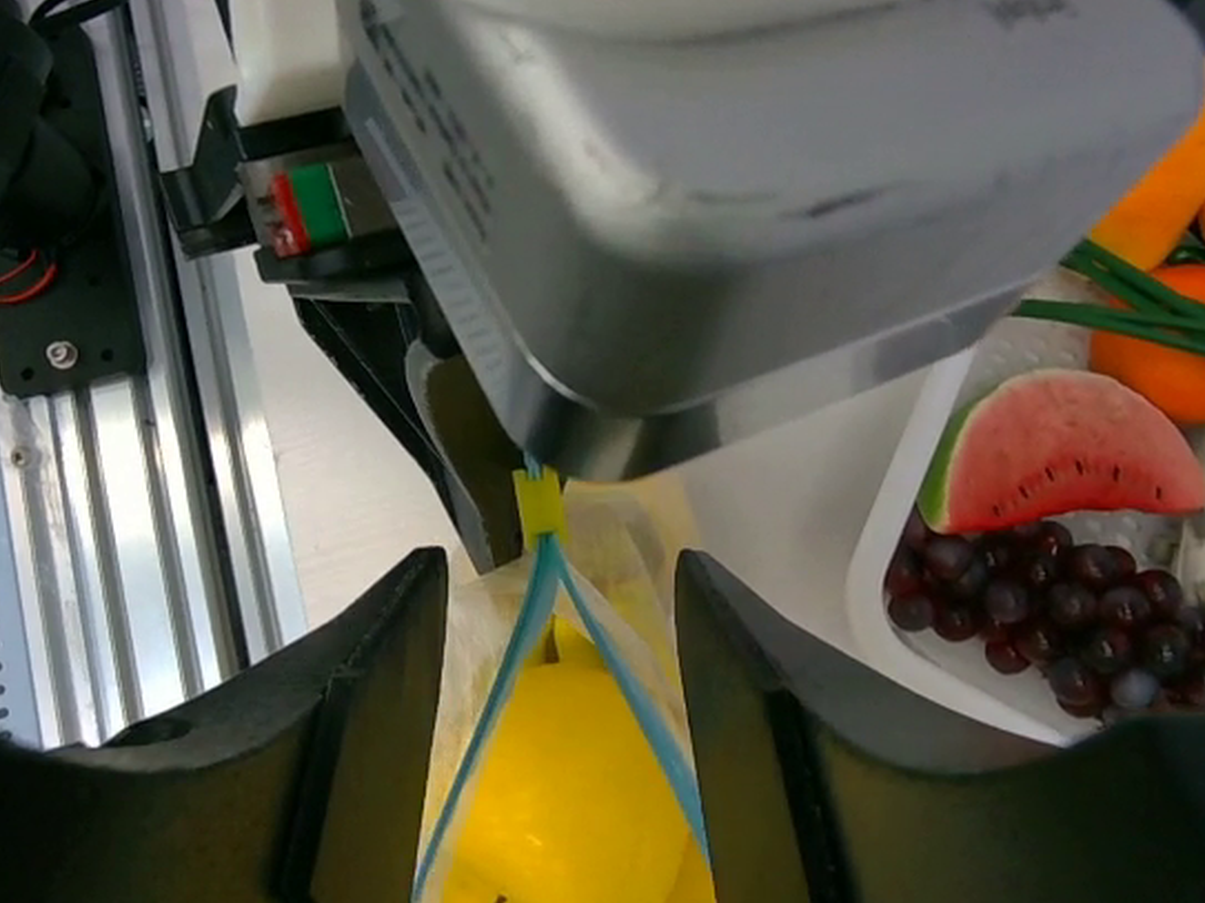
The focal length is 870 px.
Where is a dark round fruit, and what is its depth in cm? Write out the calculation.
Position in the image: (1163, 655)
Edge pixels: (1165, 624), (1165, 680)
Span in the image = 680 - 624 = 56 px
Actual span ≈ 2.3 cm
Depth = focal length * actual span / span in the image = 870 * 2.3 / 56 = 35.7 cm
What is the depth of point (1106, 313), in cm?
37.4
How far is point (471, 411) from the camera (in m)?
0.140
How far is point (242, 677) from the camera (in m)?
0.090
